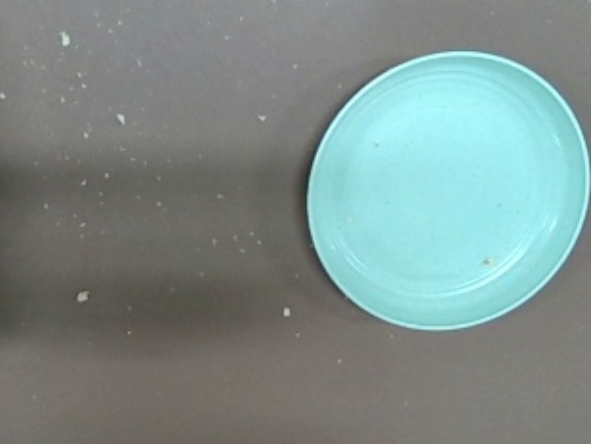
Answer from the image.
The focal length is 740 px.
(1) So how far away from us is the surface at [48, 281] in this picture? Measure in cm.
Solution: 52.4 centimetres
(2) If I'm looking through this camera, how far away is the surface at [288, 347]? Measure in cm.
Solution: 56.9 centimetres
(3) What is the depth value of the surface at [246, 254]? Measure in cm.
Solution: 54.4 centimetres
